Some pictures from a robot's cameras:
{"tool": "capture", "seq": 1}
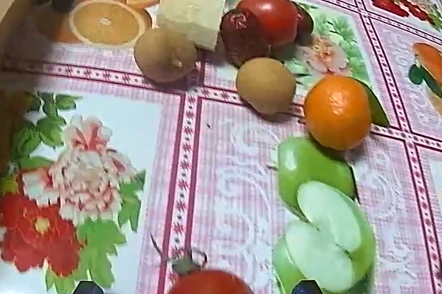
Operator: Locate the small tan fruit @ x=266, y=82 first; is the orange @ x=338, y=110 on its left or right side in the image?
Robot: Right
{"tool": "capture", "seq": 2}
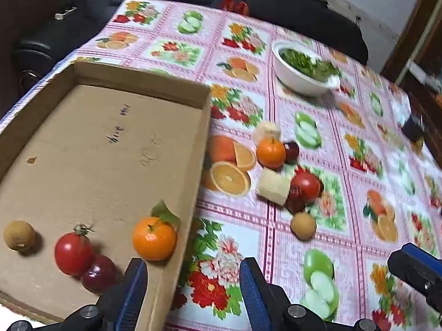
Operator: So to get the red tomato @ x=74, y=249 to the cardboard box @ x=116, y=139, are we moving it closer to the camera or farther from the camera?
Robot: Farther
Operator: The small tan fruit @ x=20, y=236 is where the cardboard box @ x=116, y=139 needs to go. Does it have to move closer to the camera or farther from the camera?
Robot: Closer
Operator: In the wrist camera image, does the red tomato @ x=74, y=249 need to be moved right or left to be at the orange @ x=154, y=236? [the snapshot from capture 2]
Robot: Right
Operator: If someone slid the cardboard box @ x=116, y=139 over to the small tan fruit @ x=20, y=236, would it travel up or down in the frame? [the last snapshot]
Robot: Down
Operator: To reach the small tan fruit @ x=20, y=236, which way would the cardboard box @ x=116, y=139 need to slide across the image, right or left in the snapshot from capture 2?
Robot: Left
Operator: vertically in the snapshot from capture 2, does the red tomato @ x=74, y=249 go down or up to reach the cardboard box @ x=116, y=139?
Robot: Up
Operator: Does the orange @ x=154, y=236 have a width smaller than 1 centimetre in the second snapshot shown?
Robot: No
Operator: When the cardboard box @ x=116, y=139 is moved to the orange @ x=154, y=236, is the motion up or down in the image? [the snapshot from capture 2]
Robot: Down
